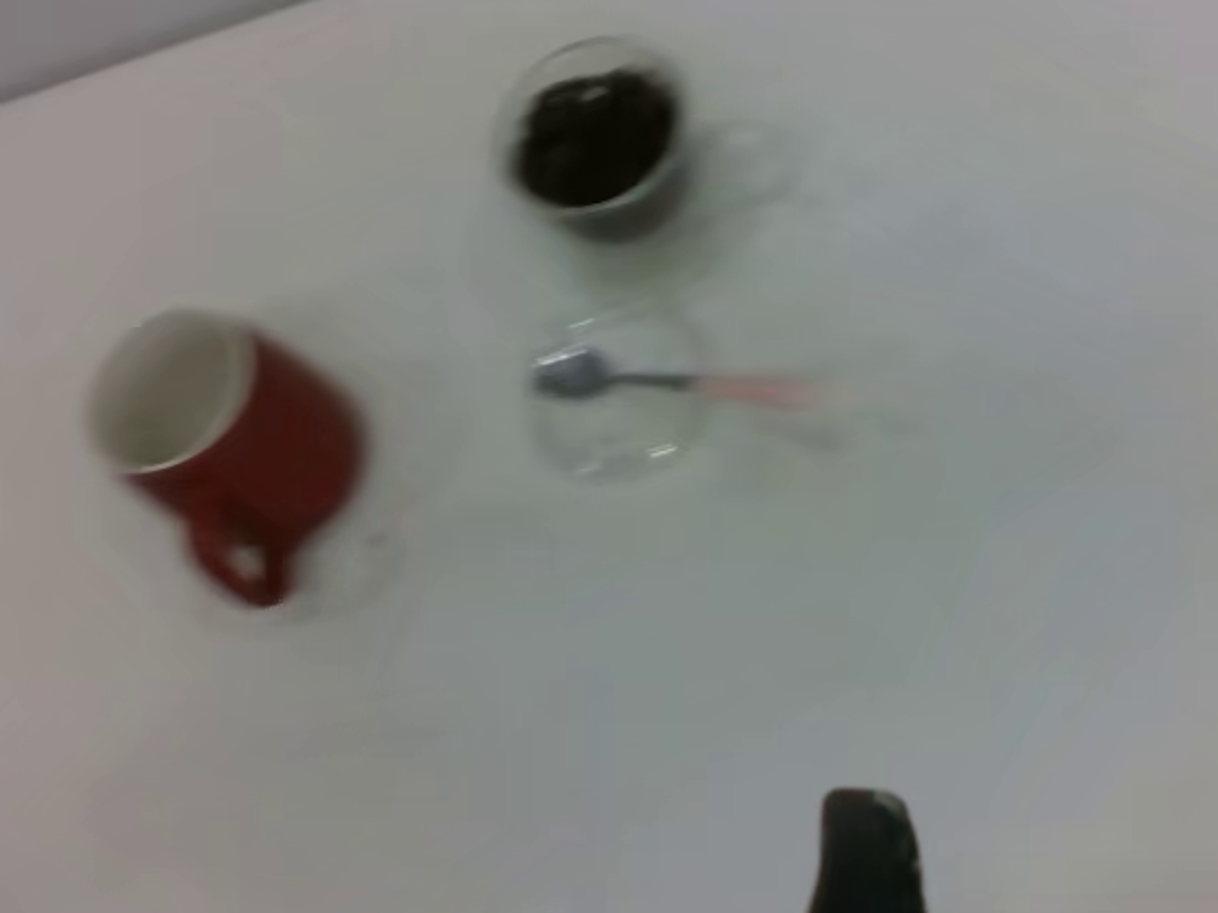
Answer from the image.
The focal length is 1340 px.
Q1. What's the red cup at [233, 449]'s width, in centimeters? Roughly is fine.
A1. 11 centimeters.

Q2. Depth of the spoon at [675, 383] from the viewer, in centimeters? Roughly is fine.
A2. 57 centimeters.

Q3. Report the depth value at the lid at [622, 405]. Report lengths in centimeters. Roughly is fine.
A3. 58 centimeters.

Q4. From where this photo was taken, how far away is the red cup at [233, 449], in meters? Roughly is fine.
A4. 0.54 meters.

